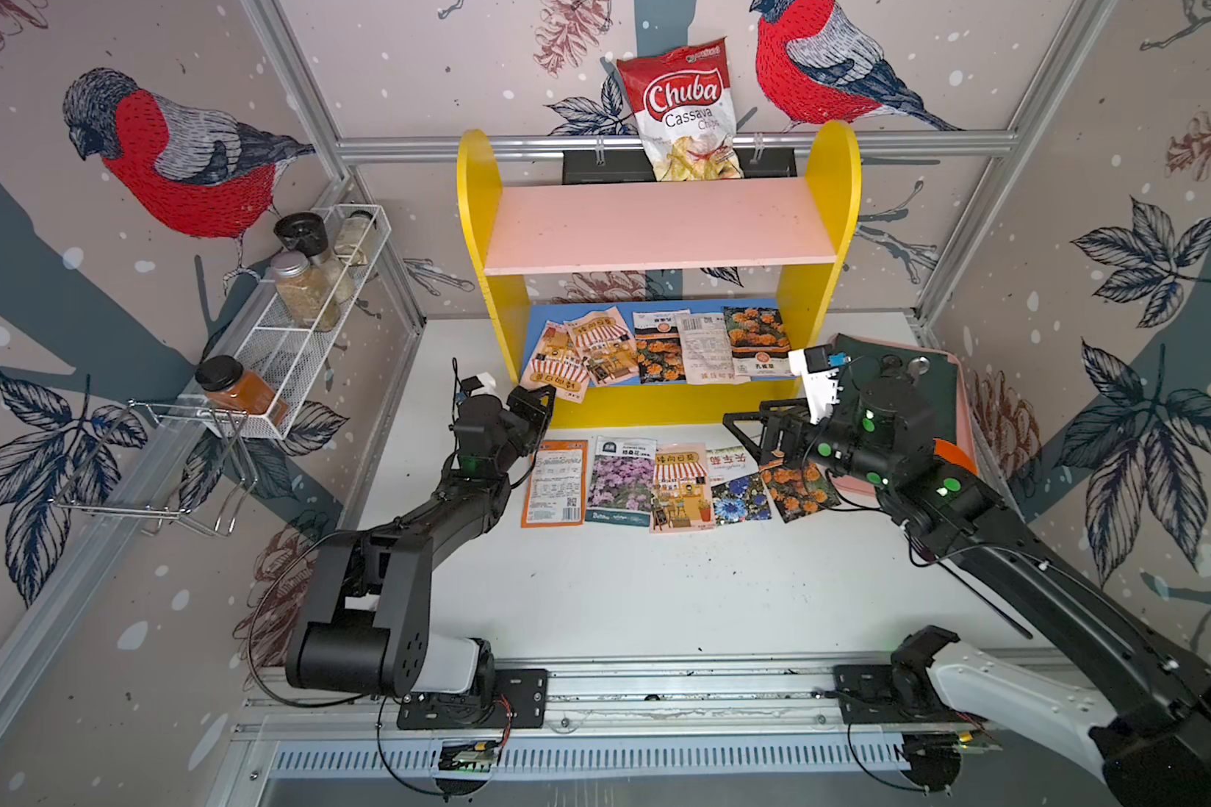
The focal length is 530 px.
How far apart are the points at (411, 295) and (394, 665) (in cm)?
95.3
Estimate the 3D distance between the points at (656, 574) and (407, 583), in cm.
49.8
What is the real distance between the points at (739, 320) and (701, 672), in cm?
59.1
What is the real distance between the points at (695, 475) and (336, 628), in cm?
63.2
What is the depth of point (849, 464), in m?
0.617
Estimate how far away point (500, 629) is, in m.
0.820
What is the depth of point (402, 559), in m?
0.461
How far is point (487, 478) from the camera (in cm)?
71.5
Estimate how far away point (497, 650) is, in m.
0.803
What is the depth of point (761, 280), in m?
1.225
